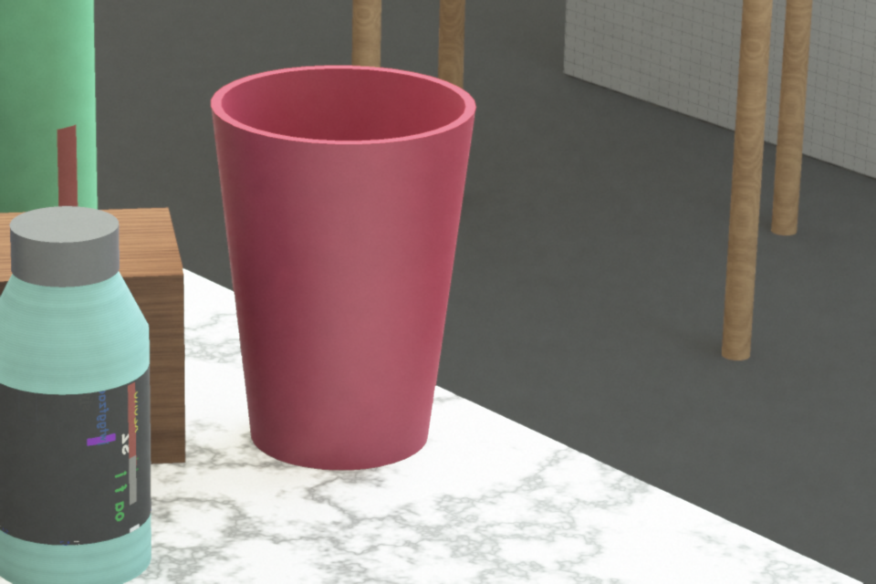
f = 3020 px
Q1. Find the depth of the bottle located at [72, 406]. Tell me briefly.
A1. Roughly 829 mm from the viewpoint.

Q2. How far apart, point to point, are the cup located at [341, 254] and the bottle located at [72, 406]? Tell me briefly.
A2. It's about 108 mm.

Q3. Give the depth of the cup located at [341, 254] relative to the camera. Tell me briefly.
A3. That's 898 mm.

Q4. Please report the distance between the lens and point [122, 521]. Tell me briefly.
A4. 848 mm, roughly.

